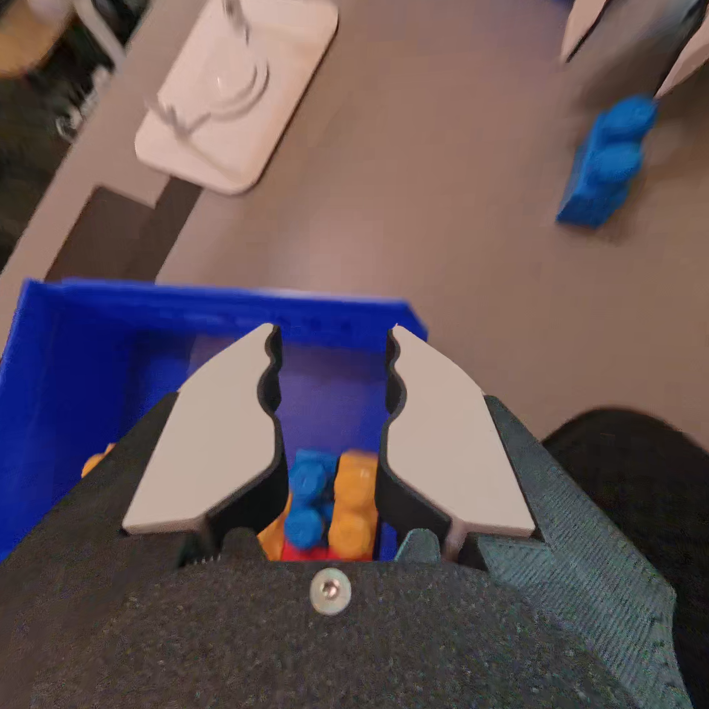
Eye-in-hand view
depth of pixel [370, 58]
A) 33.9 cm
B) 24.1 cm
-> A)
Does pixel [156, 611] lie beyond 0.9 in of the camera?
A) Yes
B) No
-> A)
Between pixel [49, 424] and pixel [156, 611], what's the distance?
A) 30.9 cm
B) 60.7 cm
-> A)
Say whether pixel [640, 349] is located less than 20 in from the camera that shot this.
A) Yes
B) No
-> A)
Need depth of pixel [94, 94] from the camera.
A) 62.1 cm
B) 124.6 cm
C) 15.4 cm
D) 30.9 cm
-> B)
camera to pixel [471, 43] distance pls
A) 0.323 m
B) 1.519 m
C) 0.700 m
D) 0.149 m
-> A)
